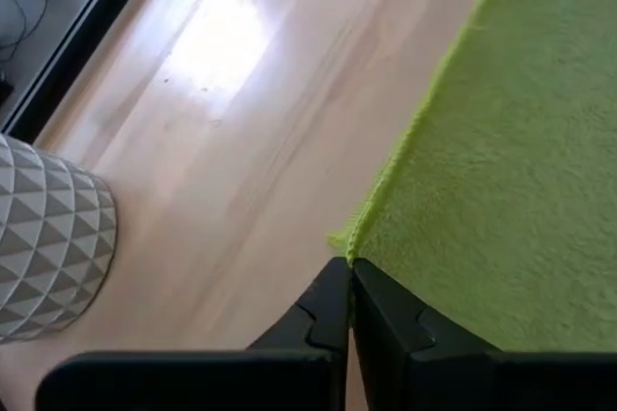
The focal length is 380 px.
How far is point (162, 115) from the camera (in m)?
0.27
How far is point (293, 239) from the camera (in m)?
0.20
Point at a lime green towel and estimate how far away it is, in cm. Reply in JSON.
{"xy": [522, 219], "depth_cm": 16.0}
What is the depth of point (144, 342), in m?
0.22
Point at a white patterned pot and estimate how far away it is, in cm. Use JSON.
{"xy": [31, 208], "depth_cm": 20.6}
